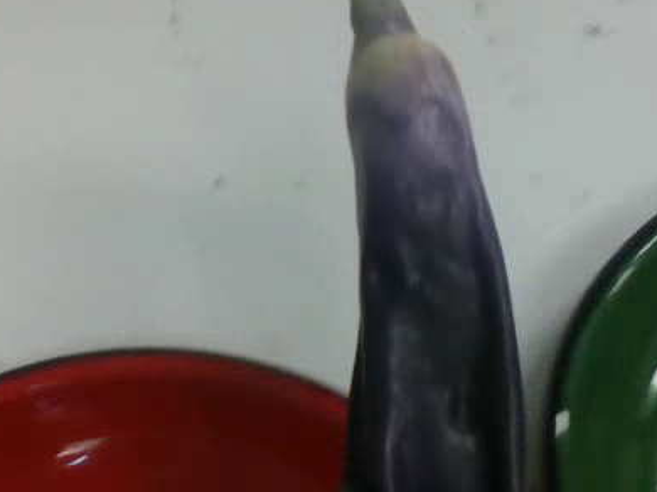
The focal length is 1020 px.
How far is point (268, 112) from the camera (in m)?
0.382
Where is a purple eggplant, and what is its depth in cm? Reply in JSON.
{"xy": [435, 420], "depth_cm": 16.0}
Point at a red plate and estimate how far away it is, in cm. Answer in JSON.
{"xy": [98, 482], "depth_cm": 31.8}
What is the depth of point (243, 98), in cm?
38.7
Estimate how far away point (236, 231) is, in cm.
36.1
